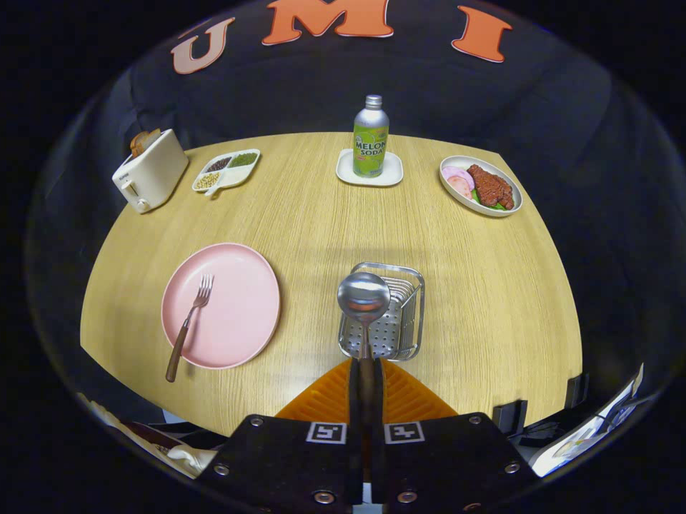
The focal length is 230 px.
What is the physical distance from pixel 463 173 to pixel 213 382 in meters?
0.618

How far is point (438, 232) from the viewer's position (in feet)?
1.187

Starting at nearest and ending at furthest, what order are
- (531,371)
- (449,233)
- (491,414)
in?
1. (491,414)
2. (531,371)
3. (449,233)

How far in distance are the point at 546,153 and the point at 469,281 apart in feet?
2.372

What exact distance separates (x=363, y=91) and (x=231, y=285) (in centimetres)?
64.0

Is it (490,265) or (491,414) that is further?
(490,265)

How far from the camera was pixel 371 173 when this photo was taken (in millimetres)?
419

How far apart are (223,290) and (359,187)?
31.4cm

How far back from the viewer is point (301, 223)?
0.380m

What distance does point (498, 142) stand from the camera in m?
0.554

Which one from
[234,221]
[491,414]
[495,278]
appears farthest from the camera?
[234,221]

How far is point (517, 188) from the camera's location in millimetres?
383

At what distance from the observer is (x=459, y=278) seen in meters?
0.310

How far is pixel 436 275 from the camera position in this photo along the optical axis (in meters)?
0.315

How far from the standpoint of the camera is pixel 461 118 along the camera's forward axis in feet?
1.691

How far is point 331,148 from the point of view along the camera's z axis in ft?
1.677

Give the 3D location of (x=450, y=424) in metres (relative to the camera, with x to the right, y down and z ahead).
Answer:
(0.036, 0.068, 0.055)

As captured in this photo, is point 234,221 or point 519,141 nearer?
point 234,221

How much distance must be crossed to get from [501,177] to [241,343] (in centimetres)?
61.1

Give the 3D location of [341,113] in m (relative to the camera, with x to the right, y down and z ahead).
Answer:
(-0.016, -0.491, 0.575)

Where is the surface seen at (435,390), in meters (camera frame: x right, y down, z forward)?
(0.106, 0.182, 0.220)

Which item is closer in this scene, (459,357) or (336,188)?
(459,357)

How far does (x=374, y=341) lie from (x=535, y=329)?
254 millimetres
